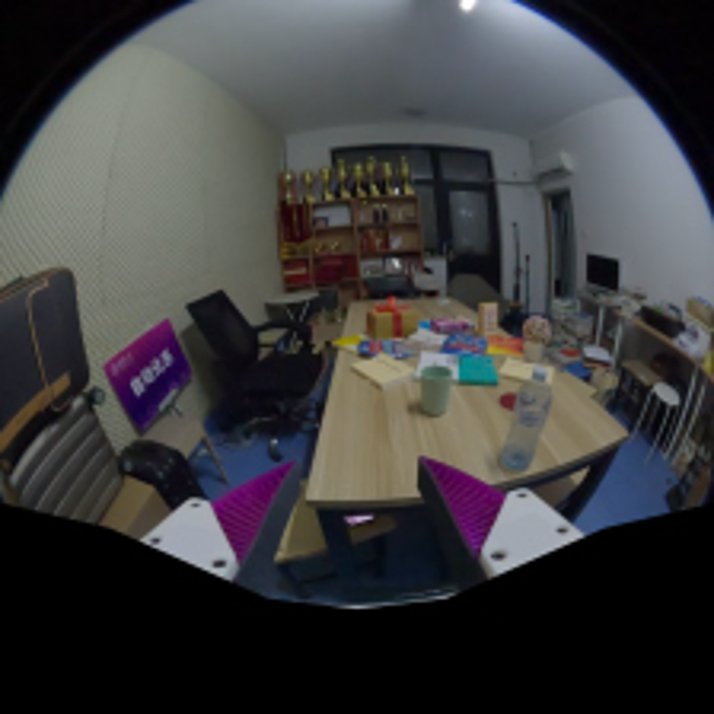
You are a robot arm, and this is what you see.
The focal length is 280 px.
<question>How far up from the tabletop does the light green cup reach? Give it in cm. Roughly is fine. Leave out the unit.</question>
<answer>11</answer>
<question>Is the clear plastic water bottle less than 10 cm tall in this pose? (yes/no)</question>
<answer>no</answer>
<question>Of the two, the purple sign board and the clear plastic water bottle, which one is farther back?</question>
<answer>purple sign board</answer>
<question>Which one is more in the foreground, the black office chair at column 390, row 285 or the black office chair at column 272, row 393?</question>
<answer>black office chair at column 272, row 393</answer>
